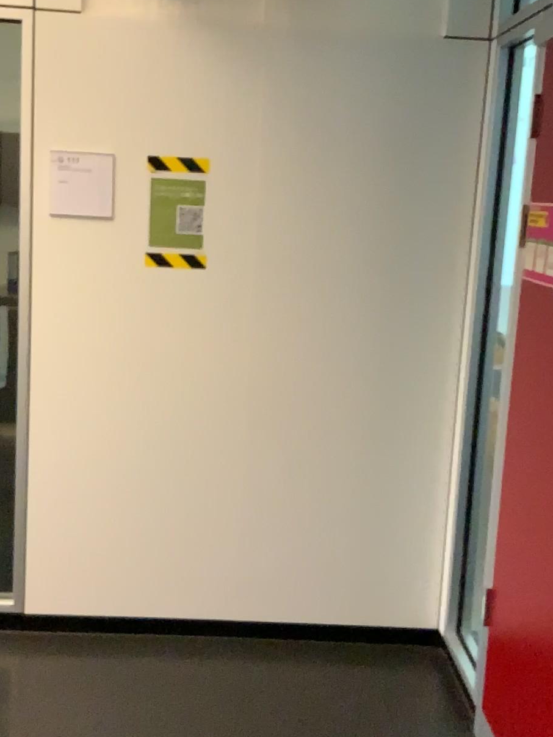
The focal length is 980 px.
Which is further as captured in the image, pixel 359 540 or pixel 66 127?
pixel 359 540

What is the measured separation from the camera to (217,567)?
3.53m

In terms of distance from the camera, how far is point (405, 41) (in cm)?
323

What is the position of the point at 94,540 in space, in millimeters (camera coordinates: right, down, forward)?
(-644, 605, 3475)

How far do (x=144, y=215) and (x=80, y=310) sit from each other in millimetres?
394

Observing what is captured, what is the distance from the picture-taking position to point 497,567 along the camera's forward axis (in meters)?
2.92

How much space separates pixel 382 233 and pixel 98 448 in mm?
1232

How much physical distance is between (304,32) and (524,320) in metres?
1.24

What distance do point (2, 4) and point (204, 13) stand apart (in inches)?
26.8

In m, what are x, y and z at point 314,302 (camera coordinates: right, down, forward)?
(0.13, -0.23, 3.37)

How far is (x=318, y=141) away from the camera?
10.7 ft

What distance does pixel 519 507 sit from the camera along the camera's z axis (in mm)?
2734

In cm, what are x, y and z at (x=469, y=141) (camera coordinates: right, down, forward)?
(65, -76, 328)

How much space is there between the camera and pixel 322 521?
11.5 ft

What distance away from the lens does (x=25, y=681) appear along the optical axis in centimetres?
316

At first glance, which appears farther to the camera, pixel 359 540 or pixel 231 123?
pixel 359 540

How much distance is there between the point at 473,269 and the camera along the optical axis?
3327 millimetres

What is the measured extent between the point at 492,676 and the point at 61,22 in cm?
245

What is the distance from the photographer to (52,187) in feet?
10.6

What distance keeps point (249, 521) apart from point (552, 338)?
1407 millimetres
